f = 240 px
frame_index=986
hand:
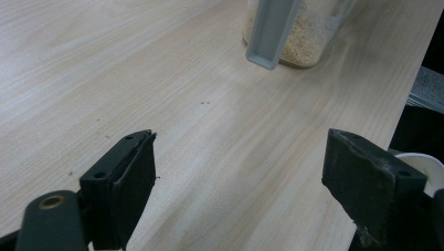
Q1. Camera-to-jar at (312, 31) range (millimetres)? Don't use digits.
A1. one hundred sixty-seven millimetres

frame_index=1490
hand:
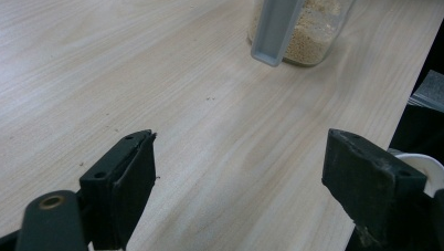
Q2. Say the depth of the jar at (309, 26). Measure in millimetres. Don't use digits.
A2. one hundred seventy-five millimetres

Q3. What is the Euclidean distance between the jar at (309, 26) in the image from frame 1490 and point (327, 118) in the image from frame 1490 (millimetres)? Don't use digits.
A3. sixty-eight millimetres

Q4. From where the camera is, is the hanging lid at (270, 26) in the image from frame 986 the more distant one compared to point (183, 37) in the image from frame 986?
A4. no

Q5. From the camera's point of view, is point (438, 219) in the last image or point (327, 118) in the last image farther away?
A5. point (327, 118) in the last image

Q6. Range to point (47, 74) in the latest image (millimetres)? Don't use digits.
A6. one hundred seventy millimetres

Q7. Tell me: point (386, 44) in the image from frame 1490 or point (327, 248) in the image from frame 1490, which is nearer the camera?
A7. point (327, 248) in the image from frame 1490

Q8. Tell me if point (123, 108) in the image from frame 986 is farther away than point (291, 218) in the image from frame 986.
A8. yes

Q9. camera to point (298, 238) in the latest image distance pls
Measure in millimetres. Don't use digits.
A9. one hundred twenty-four millimetres

